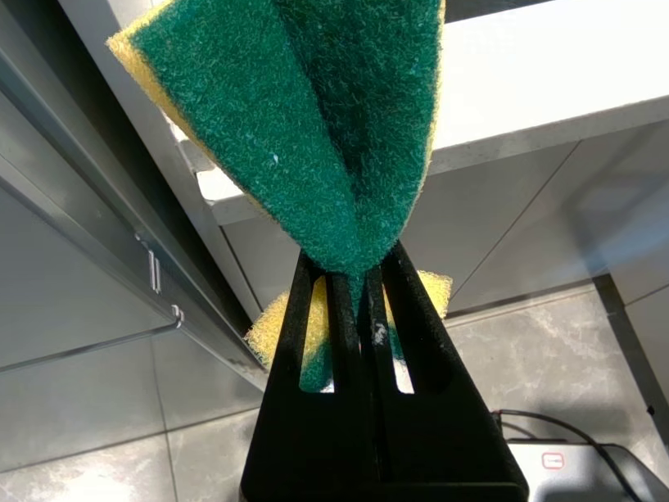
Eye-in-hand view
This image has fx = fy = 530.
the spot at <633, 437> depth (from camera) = 1028mm.
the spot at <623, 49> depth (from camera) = 394mm.
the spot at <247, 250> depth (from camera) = 474mm.
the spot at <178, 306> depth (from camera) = 400mm.
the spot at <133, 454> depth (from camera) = 1045mm.
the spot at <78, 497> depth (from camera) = 1016mm.
